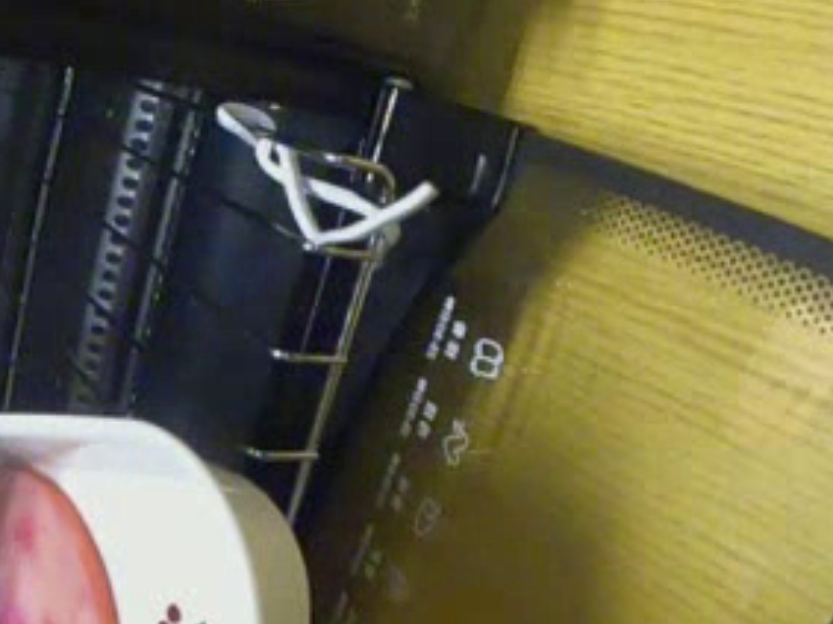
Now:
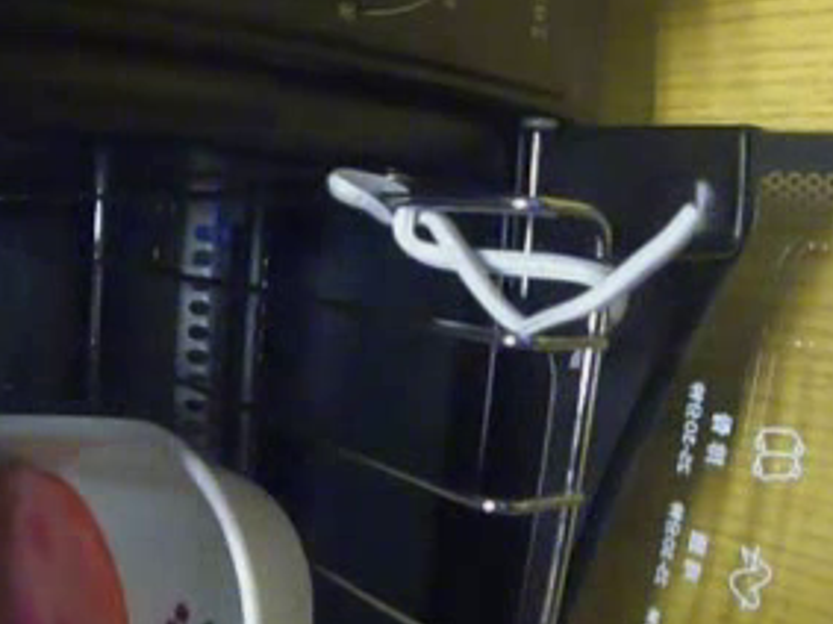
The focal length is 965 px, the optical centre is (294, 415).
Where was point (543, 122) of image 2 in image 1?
[401, 82]
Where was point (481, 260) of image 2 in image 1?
[305, 185]
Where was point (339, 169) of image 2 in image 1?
[229, 102]
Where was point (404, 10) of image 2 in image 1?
out of view
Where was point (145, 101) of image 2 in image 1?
[93, 47]
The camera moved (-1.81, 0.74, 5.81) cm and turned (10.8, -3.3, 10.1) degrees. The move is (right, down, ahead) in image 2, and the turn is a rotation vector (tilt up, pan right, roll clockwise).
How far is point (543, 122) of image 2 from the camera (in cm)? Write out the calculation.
Same point in image 1: (401, 82)
Lens distortion: too large to triangulate
Depth: about 14.8 cm
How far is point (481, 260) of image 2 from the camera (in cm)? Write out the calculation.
Same point in image 1: (305, 185)
Lens distortion: too large to triangulate
Depth: about 12.1 cm
